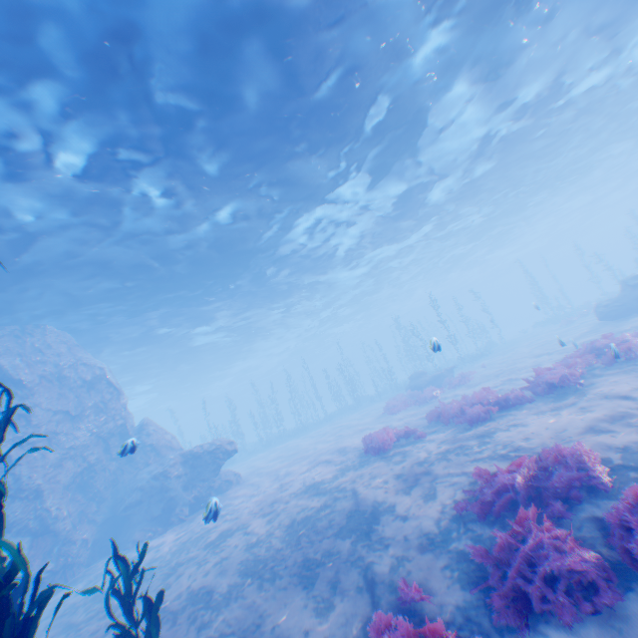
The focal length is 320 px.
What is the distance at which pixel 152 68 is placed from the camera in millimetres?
8711

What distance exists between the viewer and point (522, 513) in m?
5.33

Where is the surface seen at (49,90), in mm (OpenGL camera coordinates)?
(-6974, 5917, -8250)

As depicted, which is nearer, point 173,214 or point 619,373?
point 619,373

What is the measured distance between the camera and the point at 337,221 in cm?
2097

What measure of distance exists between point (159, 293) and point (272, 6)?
16.4m

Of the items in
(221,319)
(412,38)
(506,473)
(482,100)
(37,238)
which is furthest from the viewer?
(221,319)

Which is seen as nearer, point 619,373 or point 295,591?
point 295,591

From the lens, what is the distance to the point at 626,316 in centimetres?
1984

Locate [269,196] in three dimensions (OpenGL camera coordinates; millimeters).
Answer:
(-2446, 6053, -15812)

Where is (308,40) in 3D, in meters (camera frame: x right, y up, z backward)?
(-0.32, 8.43, -9.65)

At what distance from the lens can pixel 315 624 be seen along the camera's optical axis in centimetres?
563

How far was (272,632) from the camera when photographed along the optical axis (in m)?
5.81

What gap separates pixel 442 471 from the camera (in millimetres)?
8328

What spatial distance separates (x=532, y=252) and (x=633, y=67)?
5726 centimetres

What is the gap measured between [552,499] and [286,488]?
10131 millimetres

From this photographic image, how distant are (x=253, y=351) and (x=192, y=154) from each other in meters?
38.7

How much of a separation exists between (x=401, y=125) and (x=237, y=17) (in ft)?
28.8

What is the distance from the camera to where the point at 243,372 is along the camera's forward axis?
63.2m

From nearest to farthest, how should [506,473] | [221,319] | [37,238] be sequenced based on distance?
1. [506,473]
2. [37,238]
3. [221,319]

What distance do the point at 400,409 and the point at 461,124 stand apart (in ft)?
54.8

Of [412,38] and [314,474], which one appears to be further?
[314,474]

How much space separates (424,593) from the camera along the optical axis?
17.1ft
